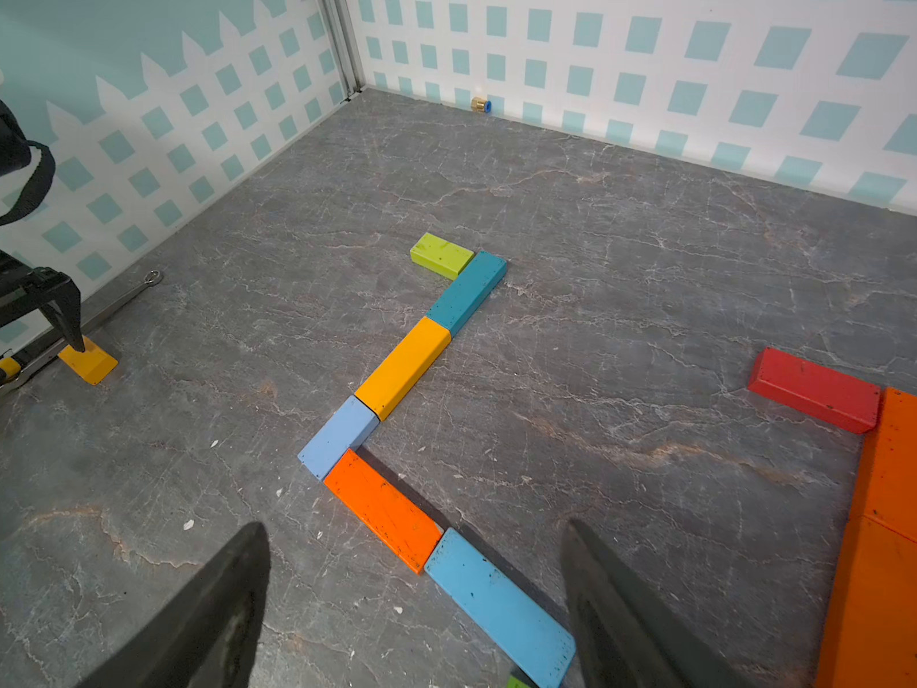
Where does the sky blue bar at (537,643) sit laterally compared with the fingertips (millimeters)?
Right: 65 mm
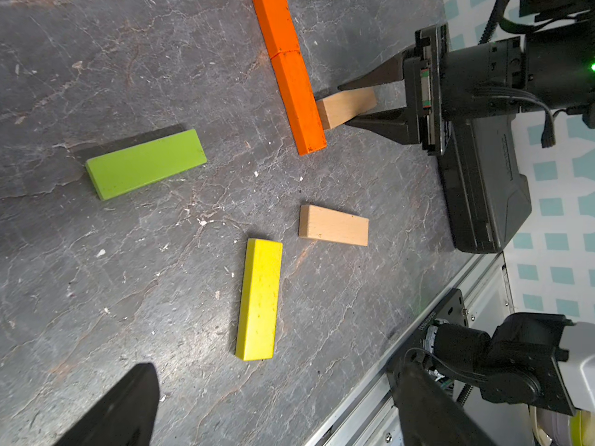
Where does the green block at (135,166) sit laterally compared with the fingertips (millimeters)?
Left: 91 mm
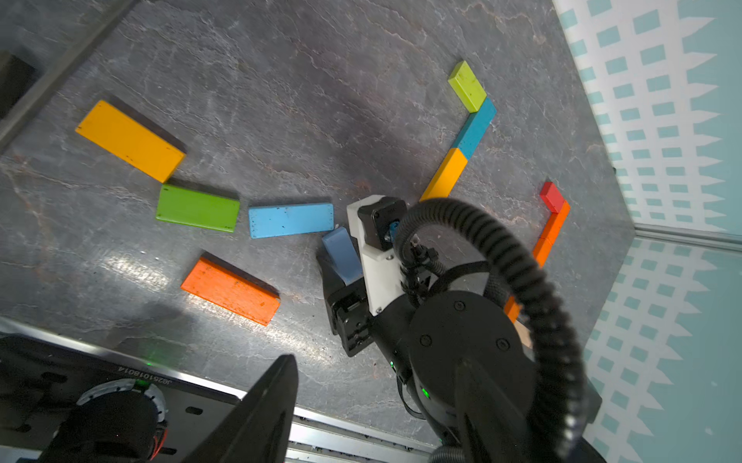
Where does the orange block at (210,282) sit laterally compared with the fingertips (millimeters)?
Left: 157 mm
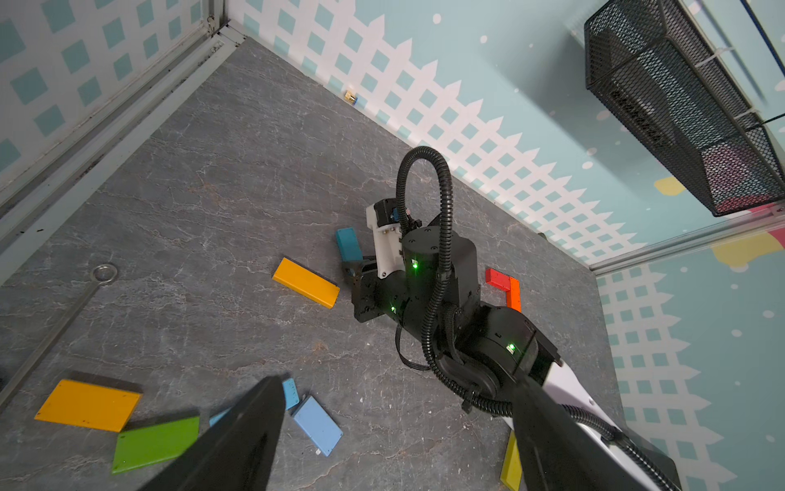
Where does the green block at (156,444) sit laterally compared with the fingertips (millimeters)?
Left: 225 mm
